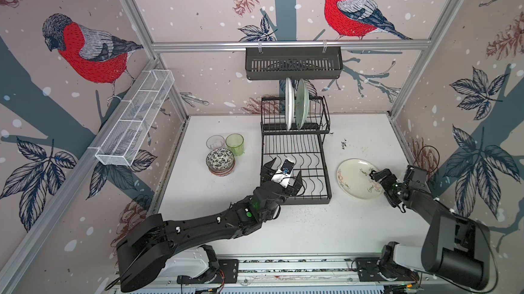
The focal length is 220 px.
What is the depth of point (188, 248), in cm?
48.9
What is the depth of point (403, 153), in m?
1.072
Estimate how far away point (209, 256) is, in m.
0.648
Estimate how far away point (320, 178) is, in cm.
95.9
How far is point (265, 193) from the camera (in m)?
0.567
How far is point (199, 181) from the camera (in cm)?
97.2
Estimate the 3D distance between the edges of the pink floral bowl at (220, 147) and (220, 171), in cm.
10.3
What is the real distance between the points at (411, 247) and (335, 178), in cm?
41.1
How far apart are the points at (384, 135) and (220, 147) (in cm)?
82.6
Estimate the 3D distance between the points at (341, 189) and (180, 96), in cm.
93.8
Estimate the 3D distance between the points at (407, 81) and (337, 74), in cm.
43.4
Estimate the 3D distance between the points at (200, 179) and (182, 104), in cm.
47.2
